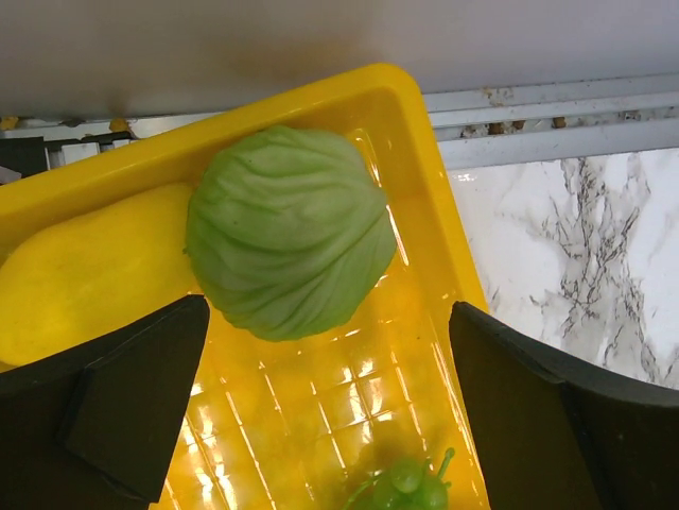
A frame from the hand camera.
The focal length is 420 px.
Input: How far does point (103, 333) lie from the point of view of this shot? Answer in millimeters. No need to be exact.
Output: 193
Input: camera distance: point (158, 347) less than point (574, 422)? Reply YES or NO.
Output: NO
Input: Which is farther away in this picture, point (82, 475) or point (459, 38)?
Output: point (459, 38)
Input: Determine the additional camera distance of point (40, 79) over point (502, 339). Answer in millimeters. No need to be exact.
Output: 88
